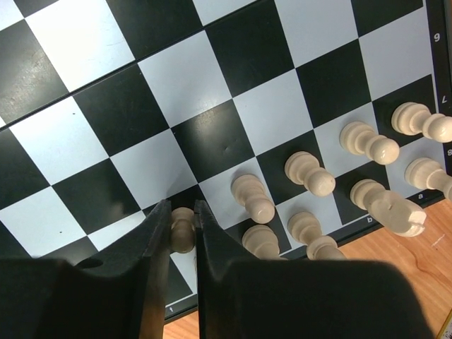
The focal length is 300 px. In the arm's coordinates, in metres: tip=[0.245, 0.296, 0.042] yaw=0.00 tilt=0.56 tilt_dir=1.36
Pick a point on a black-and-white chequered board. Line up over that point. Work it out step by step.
Black-and-white chequered board: pixel (91, 107)
Where the gripper would land: (182, 202)
Gap right in the picture ≈ -0.040 m
Gap up in the picture ≈ 0.049 m
Picture right, in the arm's axes = (cos(yaw), sin(yaw)) = (cos(0.00), sin(0.00)) = (1.000, 0.000)
Picture up, in the arm's axes = (-sin(yaw), cos(yaw)) = (0.000, 1.000)
Move = gap right × picture right + gap up × picture up = -0.040 × (1.000, 0.000) + 0.049 × (0.000, 1.000) = (-0.040, 0.049) m
New position = tip + move = (0.245, 0.296) + (-0.040, 0.049) = (0.205, 0.345) m
Distance to move = √((-0.040)² + 0.049²) = 0.063 m
Lined up already (within 0.02 m)? 0.063 ≥ 0.02, so no
